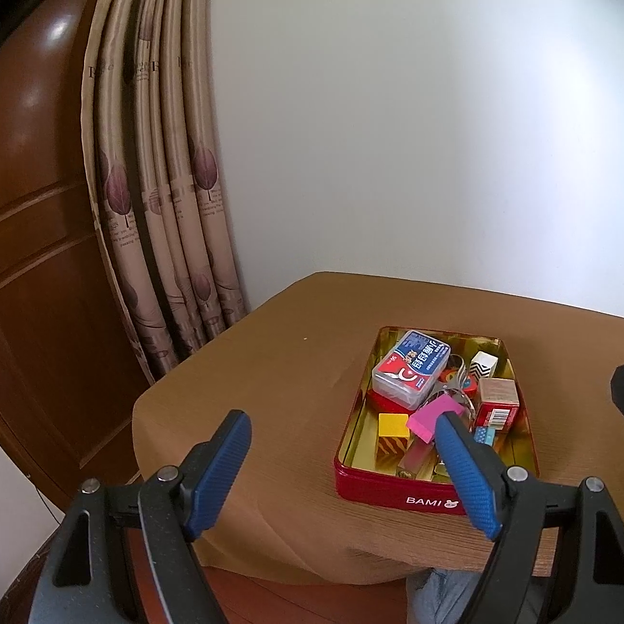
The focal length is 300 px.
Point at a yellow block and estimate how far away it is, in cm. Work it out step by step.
Position in the image: (392, 424)
Edges: (377, 434), (410, 435)
Apparent size = √((410 - 377)² + (435 - 434)²) = 33 px
Real size ≈ 3.1 cm
Distance from the camera = focal length · real size / apparent size = 300 · 3.1 / 33 = 28.2 cm
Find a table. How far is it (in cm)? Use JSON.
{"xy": [275, 384], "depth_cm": 40.2}
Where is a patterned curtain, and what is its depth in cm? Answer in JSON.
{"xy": [164, 216], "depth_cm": 68.1}
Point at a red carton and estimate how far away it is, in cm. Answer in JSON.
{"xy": [496, 401], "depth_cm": 27.5}
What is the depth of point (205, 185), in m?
0.752
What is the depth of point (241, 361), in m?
0.454
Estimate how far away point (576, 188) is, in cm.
43.0
